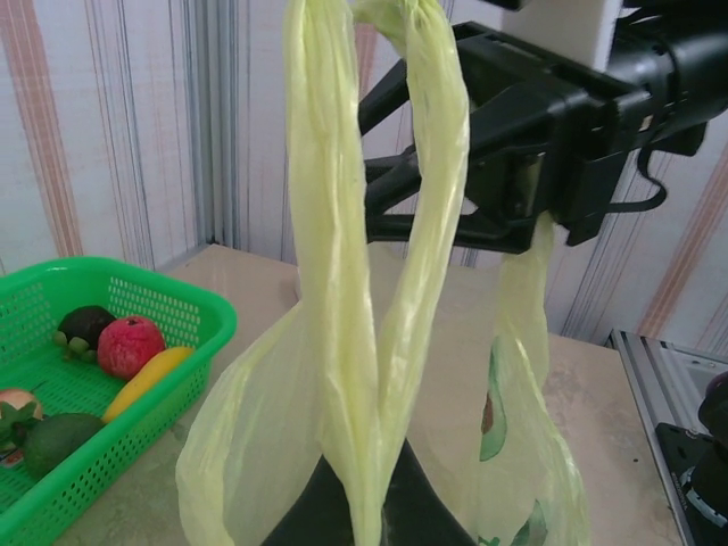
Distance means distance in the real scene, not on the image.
Q1. How far is it from the spot at (x=571, y=18) over to the spot at (x=589, y=490)? Round it. Don't use digits.
A1. Forty-five centimetres.

Q2. What is the true 3D distance from the spot at (x=108, y=164) to the spot at (x=713, y=357)? Round it. Don't use digits.
A2. Ninety-three centimetres.

Q3. What is the direct line distance between the spot at (x=565, y=290) and the spot at (x=445, y=366)? Round it. Don't use digits.
A3. Twenty-seven centimetres.

Q4. Is it the spot at (x=589, y=490) or the spot at (x=108, y=164) that's closer to the camera?
A4. The spot at (x=589, y=490).

